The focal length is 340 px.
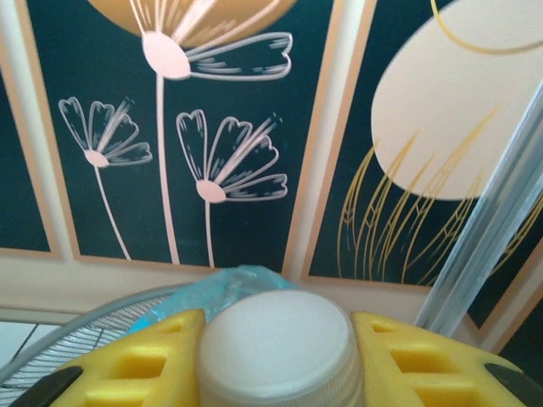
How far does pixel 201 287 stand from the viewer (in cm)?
24.4

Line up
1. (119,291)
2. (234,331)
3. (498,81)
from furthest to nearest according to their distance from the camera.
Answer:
(119,291) > (498,81) > (234,331)

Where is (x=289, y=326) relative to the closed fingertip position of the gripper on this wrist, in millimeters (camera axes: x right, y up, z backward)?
(2, 6, 15)

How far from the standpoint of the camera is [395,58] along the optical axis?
0.364 metres

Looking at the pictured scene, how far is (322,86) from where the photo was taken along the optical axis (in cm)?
38.0

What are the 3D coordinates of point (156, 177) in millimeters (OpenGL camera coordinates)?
(-150, 38, -437)

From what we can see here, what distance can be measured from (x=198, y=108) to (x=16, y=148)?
239 mm

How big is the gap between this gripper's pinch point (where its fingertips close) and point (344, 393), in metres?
0.029

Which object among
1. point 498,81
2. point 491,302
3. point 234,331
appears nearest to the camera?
point 234,331

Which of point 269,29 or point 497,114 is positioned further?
point 497,114

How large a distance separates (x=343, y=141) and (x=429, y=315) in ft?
1.149

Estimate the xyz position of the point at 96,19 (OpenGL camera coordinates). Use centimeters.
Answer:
(-18.0, 19.3, -34.2)

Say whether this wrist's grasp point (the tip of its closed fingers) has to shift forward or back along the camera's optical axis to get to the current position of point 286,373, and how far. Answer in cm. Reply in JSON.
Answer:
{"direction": "back", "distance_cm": 2.7}

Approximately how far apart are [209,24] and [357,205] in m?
0.288

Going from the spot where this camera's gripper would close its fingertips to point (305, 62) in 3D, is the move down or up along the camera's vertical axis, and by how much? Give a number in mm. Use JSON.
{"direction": "up", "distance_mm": 193}

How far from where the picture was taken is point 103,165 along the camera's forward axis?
42.8 cm

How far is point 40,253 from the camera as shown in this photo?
501 mm

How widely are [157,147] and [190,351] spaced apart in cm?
38.2

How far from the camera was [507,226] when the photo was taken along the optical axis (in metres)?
0.438

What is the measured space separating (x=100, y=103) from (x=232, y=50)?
0.546ft

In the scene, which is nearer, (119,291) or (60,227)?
(60,227)

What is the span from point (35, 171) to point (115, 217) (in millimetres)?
114

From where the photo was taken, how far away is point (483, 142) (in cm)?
41.6

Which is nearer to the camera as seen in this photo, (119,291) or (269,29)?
(269,29)

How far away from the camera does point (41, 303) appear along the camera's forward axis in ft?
1.805

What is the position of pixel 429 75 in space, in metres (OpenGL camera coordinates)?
(0.178, 0.148, -0.374)

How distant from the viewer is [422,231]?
0.489m
